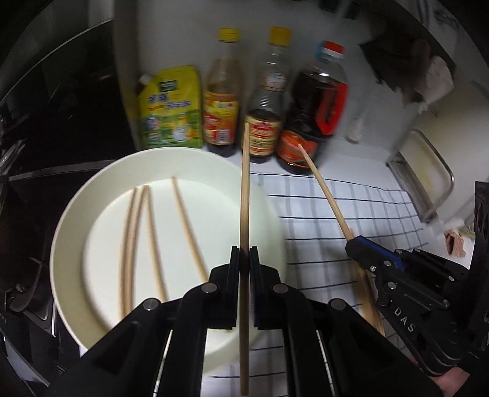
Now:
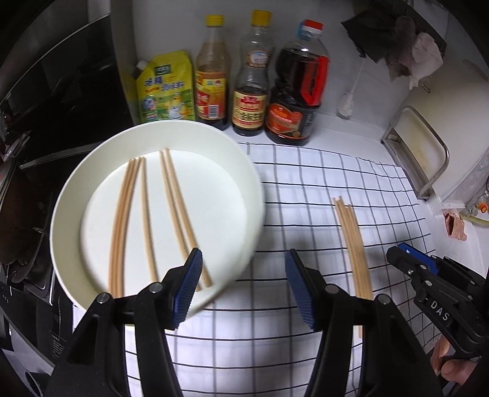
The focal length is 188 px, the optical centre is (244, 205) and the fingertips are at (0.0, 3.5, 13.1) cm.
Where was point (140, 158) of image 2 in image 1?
[145, 187]
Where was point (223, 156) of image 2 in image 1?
[238, 191]
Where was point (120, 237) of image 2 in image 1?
[127, 273]
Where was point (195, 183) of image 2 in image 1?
[205, 217]
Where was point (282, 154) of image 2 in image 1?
[295, 185]
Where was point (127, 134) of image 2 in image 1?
[131, 159]
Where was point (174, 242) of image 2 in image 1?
[188, 281]
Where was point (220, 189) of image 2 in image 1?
[234, 226]
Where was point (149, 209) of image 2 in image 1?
[157, 242]
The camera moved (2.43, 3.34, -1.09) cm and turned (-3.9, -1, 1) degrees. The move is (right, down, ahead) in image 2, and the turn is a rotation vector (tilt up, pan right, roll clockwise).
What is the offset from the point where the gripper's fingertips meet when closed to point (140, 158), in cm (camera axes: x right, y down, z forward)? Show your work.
Same point in image 1: (145, 187)
Lens distortion: too large to triangulate
Depth by eye: about 27.9 cm
Right of the camera: about -17.7 cm
Down from the camera: about -7.9 cm
Offset = (right, down, depth) - fingertips = (-17.7, -7.9, 27.9) - (0.0, 3.5, 13.1) = (-17.7, -11.4, 14.8) cm
Is that point where the fingertips would close? no
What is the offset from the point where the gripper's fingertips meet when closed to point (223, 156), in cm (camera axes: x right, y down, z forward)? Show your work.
Same point in image 1: (238, 191)
Lens distortion: too large to triangulate
Depth by eye: about 26.4 cm
Right of the camera = (x - centre x) * depth / focal length = (223 - 244) * 26.4 / 188 = -2.9 cm
Down from the camera = (y - centre y) * depth / focal length = (156 - 205) * 26.4 / 188 = -6.9 cm
Offset = (right, down, depth) - fingertips = (-2.9, -6.9, 26.4) - (0.0, 3.5, 13.1) = (-2.9, -10.4, 13.3) cm
Is that point where the fingertips would close? no
